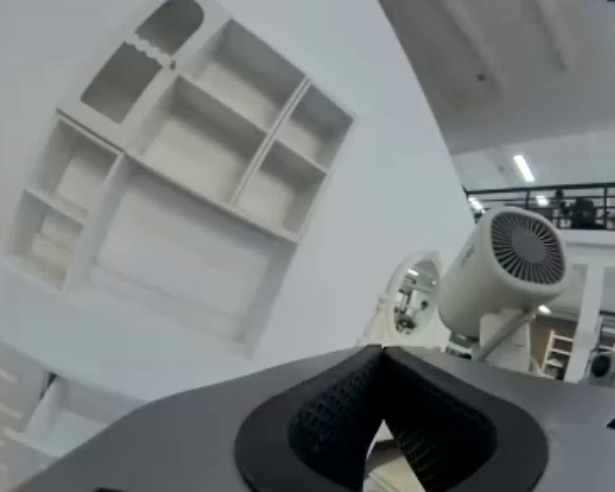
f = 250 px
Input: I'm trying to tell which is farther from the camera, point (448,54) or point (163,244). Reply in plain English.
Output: That's point (448,54).
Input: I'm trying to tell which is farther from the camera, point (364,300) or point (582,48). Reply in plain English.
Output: That's point (582,48).
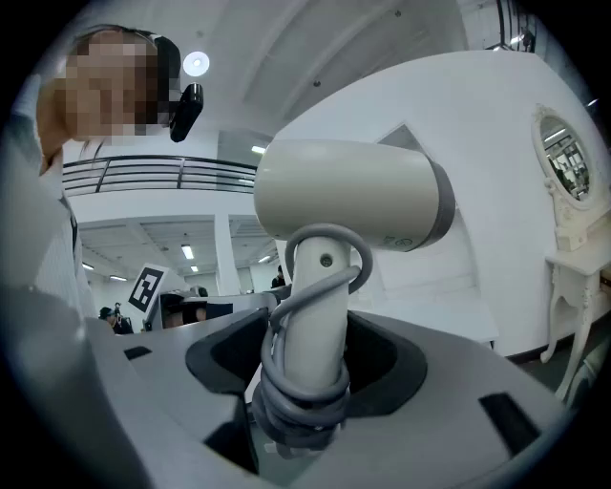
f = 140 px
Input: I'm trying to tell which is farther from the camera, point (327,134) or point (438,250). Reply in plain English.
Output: That's point (327,134).
